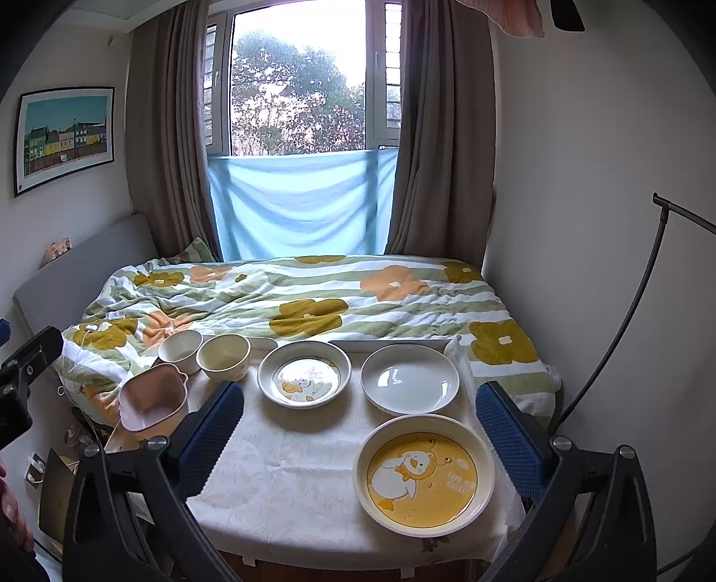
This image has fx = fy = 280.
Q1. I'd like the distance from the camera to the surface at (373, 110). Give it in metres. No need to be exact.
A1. 1.33 metres.

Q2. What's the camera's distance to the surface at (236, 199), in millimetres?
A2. 1477 millimetres.

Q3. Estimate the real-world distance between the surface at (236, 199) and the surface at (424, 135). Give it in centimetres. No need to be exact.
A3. 117 centimetres.

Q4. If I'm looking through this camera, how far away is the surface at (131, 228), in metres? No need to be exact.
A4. 1.15 metres.

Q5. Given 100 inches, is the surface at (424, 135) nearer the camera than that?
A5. Yes.

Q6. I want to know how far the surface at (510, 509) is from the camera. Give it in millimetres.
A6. 253 millimetres.

